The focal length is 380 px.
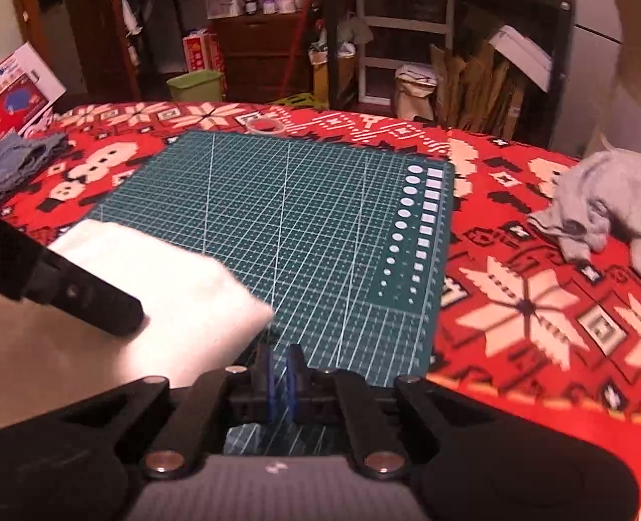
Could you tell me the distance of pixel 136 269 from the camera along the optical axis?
180mm

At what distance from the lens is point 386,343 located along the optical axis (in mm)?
198

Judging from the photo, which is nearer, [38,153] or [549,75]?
[38,153]

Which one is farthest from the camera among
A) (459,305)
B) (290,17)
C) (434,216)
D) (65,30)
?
(65,30)

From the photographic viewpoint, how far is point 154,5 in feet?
6.034

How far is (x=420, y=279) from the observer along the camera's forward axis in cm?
23.3

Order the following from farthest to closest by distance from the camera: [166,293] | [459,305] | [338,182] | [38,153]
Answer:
[38,153] > [338,182] > [459,305] > [166,293]

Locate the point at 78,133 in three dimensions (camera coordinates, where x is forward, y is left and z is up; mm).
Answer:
(452, 355, 193)

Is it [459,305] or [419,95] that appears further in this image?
[419,95]

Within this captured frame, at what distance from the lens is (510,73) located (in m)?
1.238

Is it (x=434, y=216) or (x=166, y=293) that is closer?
(x=166, y=293)

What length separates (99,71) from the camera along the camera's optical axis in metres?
2.068

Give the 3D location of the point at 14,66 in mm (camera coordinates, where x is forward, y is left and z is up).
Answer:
(1051, 1296, 862)

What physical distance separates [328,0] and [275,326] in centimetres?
147.4

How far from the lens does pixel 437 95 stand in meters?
1.488

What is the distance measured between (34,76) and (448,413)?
1.875 metres

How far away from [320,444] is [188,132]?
1.248ft

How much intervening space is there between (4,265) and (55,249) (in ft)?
0.480

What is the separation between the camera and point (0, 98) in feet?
3.361

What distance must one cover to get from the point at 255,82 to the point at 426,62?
83.8 cm

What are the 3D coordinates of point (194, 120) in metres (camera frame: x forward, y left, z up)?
(0.444, 0.160, 0.183)

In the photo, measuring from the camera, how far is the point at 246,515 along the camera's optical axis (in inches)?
1.72

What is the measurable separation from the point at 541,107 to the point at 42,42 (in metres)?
2.238
